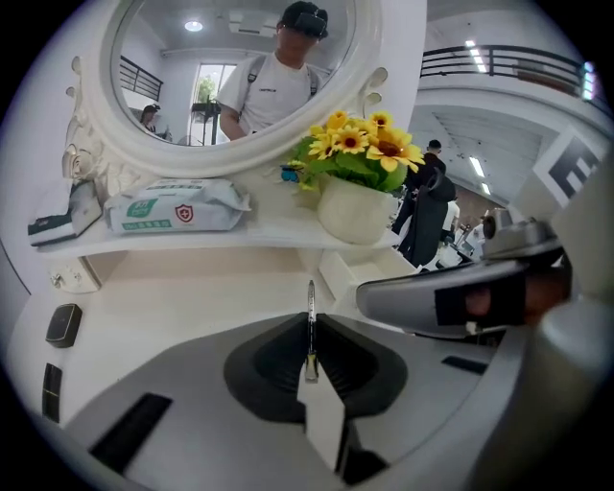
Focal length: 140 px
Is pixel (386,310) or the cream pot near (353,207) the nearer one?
Pixel (386,310)
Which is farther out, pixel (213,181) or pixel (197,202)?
Pixel (213,181)
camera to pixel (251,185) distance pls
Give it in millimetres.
About 232 mm
